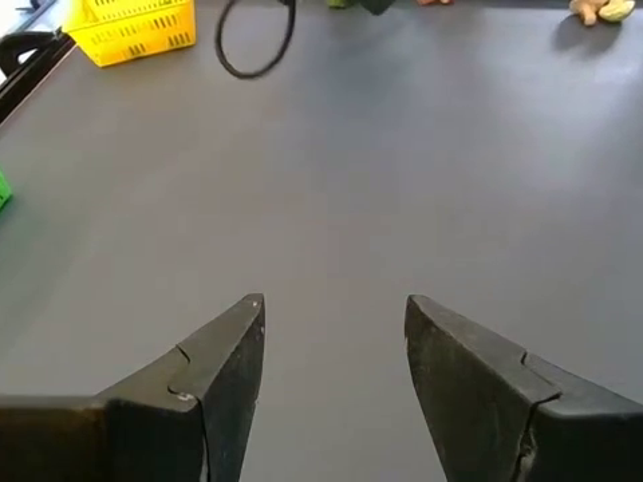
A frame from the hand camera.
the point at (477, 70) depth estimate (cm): 44.6
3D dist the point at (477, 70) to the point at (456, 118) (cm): 7.7
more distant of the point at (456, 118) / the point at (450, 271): point at (456, 118)
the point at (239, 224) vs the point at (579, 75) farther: point at (579, 75)
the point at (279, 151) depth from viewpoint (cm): 40.4
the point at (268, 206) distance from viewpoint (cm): 36.7
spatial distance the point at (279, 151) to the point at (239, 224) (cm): 8.7
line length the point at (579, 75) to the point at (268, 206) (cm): 32.0
